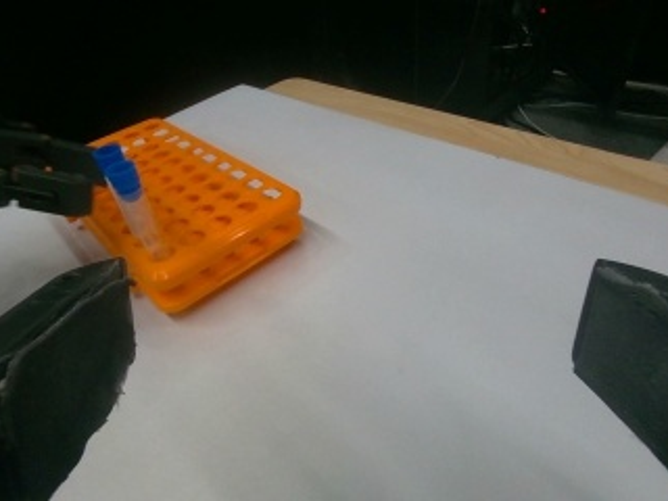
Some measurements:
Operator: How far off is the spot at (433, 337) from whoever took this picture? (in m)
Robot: 0.280 metres.
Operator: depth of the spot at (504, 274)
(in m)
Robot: 0.314 metres.
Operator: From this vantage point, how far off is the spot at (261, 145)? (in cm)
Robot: 49.8 centimetres.
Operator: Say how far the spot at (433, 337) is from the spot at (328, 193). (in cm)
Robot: 18.1 centimetres.
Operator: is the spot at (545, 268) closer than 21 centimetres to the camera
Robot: No.
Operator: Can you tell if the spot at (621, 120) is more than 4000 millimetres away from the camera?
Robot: No.
